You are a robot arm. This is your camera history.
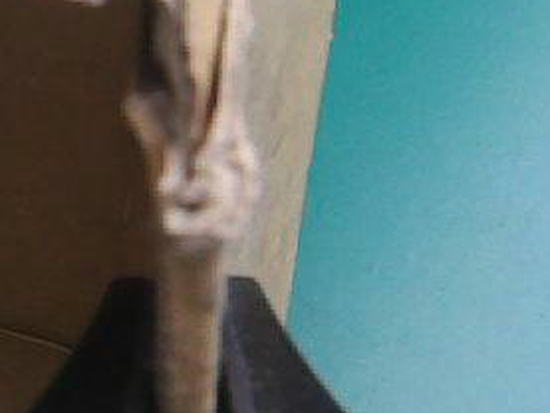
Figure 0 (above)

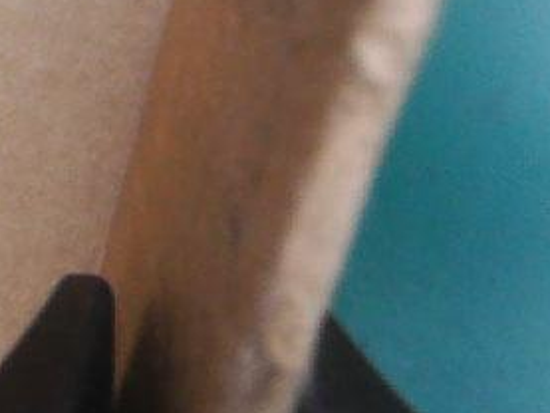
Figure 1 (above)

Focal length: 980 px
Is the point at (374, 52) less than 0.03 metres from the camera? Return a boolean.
False

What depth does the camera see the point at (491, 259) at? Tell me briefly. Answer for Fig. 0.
0.29 metres or so.

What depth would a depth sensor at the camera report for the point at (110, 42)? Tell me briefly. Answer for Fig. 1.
Looks like 0.15 metres.

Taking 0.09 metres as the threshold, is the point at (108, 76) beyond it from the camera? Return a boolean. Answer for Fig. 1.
True

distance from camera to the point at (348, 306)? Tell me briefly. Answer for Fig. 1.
The camera is 0.17 metres from the point at (348, 306).

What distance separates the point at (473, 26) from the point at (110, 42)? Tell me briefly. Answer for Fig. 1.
It comes to 0.06 metres.

